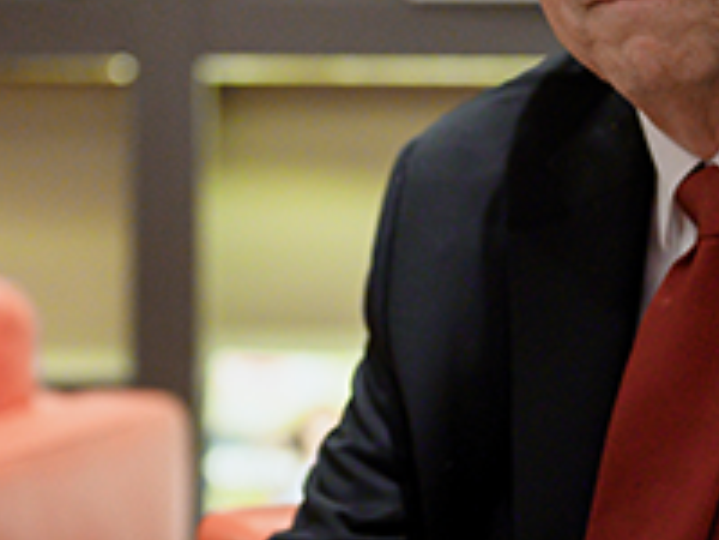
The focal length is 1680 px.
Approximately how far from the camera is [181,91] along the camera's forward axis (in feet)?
7.77

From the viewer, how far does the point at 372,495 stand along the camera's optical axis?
124 cm

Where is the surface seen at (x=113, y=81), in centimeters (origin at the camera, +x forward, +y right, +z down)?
(259, -38, -29)

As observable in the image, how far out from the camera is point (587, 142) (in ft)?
4.05

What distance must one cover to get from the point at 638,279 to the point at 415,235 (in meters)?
0.17

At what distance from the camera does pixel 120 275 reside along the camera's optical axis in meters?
2.76

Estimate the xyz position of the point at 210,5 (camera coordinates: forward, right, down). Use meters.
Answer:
(2.37, -0.21, -0.37)

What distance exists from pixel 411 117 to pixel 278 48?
417 mm

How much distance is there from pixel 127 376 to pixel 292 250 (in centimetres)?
43

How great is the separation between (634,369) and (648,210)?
13 centimetres

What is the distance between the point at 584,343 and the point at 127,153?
1677 millimetres

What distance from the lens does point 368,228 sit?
2.77 meters

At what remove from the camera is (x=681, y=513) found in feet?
3.57

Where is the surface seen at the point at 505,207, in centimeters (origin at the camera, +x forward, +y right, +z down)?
(123, 11, -5)

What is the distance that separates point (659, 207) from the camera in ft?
3.95

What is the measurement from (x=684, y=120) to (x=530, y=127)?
145 millimetres

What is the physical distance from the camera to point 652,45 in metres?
1.10

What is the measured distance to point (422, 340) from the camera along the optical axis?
4.02 ft
